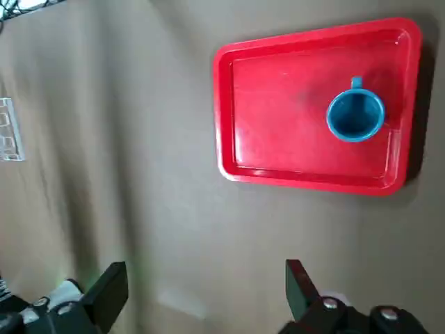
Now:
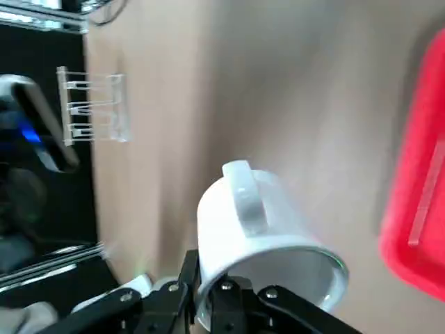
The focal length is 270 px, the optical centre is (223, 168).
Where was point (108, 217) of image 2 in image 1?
[8, 247]
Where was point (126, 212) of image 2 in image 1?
[33, 230]
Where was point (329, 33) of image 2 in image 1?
[171, 58]
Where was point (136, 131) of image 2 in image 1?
[33, 148]
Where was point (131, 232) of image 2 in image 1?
[43, 248]
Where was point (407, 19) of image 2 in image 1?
[204, 50]
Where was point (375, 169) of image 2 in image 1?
[209, 129]
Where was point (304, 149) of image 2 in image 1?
[172, 128]
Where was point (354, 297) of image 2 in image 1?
[217, 208]
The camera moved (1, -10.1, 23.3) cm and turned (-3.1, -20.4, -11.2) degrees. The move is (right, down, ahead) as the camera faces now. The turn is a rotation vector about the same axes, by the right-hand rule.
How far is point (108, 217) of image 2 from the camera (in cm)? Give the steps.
In image 1: (8, 247)
Lens distortion: small
With the camera's turn undone = (8, 247) rotated by (3.1, 20.4, 11.2) degrees = (128, 192)
Parallax in y = 192 - 217 = -25 px
Pixels from centre = 192 - 168 = 24 px
Depth = (focal length * move down - pixels from centre * move ahead) / parallax = (270 * (-10.1) - 24 * 23.3) / (-25) = (-2727 - 559.2) / (-25) = -3286.2 / (-25) = 131.4 cm
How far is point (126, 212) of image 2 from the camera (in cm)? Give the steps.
In image 1: (33, 230)
Lens distortion: small
With the camera's turn undone = (33, 230) rotated by (3.1, 20.4, 11.2) degrees = (147, 183)
Parallax in y = 183 - 212 = -29 px
Pixels from centre = 183 - 168 = 15 px
Depth = (focal length * move down - pixels from centre * move ahead) / parallax = (270 * (-10.1) - 15 * 23.3) / (-29) = (-2727 - 349.5) / (-29) = -3076.5 / (-29) = 106.1 cm
